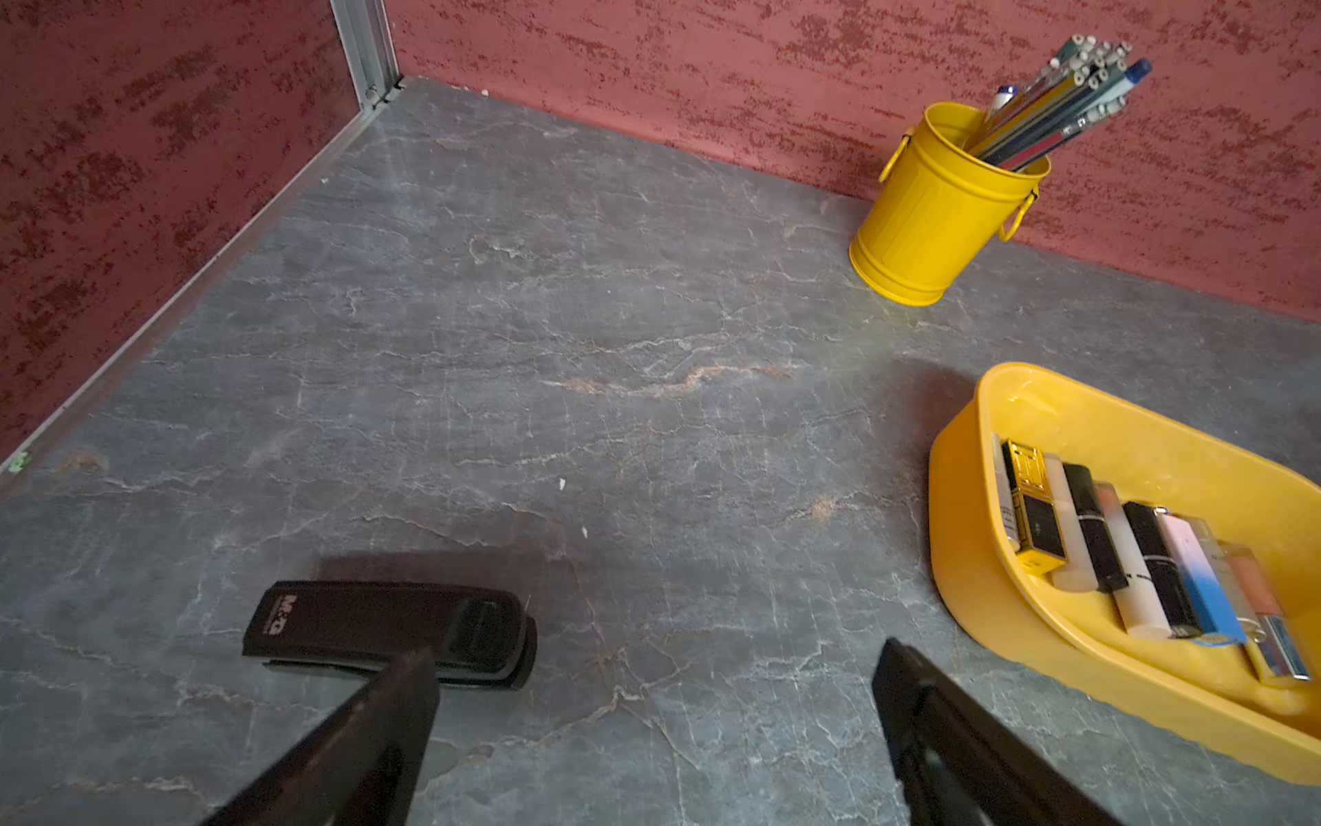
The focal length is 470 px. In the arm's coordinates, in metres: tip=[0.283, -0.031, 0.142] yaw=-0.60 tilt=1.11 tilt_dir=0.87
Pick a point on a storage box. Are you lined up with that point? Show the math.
Storage box: pixel (1185, 686)
Going straight down, the gripper lands at: (595, 724)
Error right in the picture ~ 0.236 m
Error up in the picture ~ 0.009 m
Picture right, in the arm's axes = (cos(yaw), sin(yaw)) = (cos(-0.60), sin(-0.60)) = (0.825, -0.565)
Picture up, in the arm's axes = (-sin(yaw), cos(yaw)) = (0.565, 0.825)
Move = error right * picture right + error up * picture up = 0.236 * (0.825, -0.565) + 0.009 * (0.565, 0.825) = (0.200, -0.126) m
Target = tip + move = (0.283, -0.031) + (0.200, -0.126) = (0.483, -0.157) m
Distance to move = sqrt(0.200**2 + (-0.126)**2) = 0.236 m
Lined up (within 0.02 m)? 0.236 >= 0.02, so no
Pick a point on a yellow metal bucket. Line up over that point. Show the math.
Yellow metal bucket: pixel (947, 202)
Going straight down, the gripper lands at: (595, 724)
Error right in the picture ~ 0.230 m
Error up in the picture ~ 0.300 m
Picture right, in the arm's axes = (cos(yaw), sin(yaw)) = (cos(-0.60), sin(-0.60)) = (0.825, -0.565)
Picture up, in the arm's axes = (-sin(yaw), cos(yaw)) = (0.565, 0.825)
Move = error right * picture right + error up * picture up = 0.230 * (0.825, -0.565) + 0.300 * (0.565, 0.825) = (0.359, 0.118) m
Target = tip + move = (0.283, -0.031) + (0.359, 0.118) = (0.642, 0.087) m
Distance to move = sqrt(0.359**2 + 0.118**2) = 0.378 m
Lined up before the move (within 0.02 m)? 0.378 >= 0.02, so no
